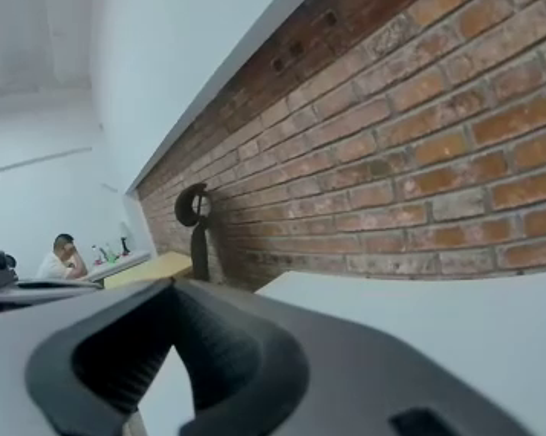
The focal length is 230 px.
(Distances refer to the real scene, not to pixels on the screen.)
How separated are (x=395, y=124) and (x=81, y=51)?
286.1 cm

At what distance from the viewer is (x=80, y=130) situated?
1.908 m

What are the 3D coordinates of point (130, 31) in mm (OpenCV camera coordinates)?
(-673, -974, 796)

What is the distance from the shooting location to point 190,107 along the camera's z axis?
29.19 inches

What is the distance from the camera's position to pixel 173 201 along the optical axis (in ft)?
4.940

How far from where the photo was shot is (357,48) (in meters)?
0.450

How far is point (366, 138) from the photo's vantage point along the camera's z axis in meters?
0.537

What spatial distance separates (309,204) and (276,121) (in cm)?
26.8

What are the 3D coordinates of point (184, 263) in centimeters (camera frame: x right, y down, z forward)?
(-54.6, 31.1, 142.6)

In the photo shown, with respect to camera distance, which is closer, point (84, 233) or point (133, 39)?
point (133, 39)

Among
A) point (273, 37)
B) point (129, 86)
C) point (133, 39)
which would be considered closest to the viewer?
point (273, 37)

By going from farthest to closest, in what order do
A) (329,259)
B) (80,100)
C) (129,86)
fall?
(80,100) > (129,86) > (329,259)

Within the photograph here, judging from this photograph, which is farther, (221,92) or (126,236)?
(126,236)

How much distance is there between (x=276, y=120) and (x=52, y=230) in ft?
8.134

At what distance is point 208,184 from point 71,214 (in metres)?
1.917

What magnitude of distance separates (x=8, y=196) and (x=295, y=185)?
2.765 m

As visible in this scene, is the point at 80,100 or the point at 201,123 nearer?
the point at 201,123

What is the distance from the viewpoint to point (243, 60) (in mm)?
579

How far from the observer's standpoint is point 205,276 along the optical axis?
2.740ft

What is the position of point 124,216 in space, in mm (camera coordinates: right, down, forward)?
(-1613, 39, 2228)

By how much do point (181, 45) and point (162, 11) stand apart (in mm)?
201

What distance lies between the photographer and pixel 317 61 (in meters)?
0.522

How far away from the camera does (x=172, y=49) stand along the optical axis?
25.39 inches
